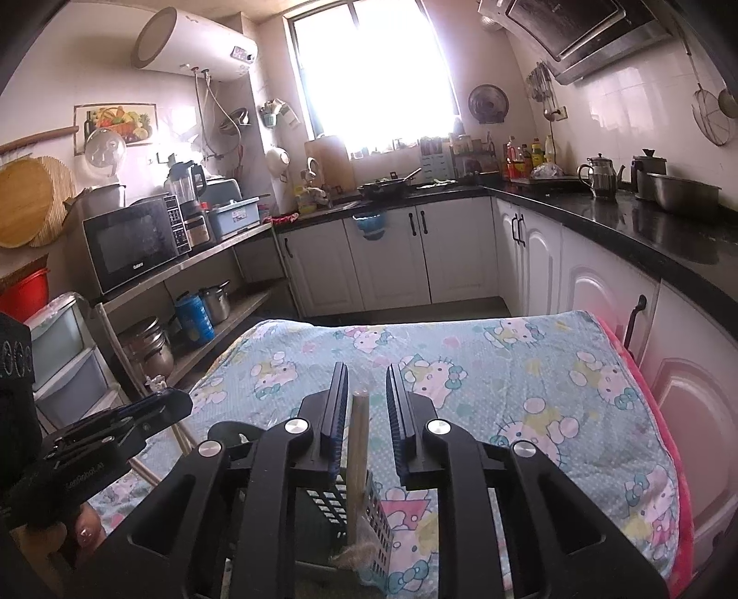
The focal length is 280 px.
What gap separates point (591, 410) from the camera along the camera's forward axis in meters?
0.254

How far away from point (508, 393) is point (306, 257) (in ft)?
4.968

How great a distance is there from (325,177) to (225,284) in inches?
44.50

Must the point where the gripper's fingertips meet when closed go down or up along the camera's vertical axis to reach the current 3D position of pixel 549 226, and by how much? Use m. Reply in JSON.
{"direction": "up", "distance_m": 0.259}

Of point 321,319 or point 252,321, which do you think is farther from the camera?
point 321,319

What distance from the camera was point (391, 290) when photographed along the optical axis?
168.6cm

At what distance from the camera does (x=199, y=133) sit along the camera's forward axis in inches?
53.87

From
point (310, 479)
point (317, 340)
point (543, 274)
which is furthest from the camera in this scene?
point (543, 274)

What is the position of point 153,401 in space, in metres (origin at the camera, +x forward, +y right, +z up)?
(0.136, -0.137, -0.063)

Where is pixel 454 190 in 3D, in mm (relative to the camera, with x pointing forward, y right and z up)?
(1373, 469, 601)

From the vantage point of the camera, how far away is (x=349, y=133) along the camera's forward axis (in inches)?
74.43

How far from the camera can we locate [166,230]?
0.896 metres

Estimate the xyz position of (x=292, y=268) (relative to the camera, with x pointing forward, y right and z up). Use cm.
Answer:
(173.7, -46.8, 22.1)

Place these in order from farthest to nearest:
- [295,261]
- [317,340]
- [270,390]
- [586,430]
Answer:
[295,261] → [317,340] → [270,390] → [586,430]

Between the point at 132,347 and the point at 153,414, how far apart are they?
2.965ft

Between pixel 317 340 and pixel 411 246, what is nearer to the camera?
pixel 317 340

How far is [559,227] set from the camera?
0.604 meters

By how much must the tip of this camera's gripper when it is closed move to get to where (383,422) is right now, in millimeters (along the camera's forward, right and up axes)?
(219, 21, -119)

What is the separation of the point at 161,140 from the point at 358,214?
1289mm

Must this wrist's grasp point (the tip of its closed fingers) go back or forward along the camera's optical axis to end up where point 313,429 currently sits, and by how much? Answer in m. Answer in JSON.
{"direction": "back", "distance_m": 0.049}

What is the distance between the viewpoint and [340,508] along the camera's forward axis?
0.193m

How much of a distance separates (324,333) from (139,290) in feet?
2.342

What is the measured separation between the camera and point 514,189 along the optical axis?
3.188 feet

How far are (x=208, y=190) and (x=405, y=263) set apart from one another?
3.959ft

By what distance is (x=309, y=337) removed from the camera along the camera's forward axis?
60.1cm

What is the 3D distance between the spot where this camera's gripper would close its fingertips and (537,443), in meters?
0.259

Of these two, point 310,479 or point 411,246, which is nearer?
point 310,479
